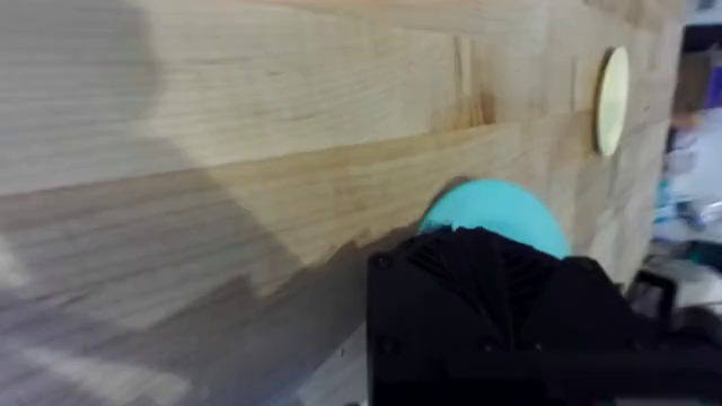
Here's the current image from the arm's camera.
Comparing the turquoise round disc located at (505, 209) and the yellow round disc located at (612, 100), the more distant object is the yellow round disc.
